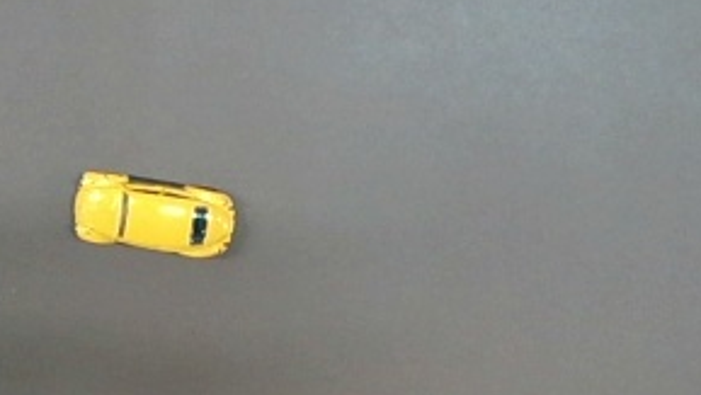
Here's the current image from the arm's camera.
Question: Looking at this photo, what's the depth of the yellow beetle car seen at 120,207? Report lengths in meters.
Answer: About 0.604 m.

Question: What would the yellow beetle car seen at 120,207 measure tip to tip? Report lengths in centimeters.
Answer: I'd say 10.5 cm.

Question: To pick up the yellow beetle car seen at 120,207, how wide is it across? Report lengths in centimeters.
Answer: Something like 4.6 cm.

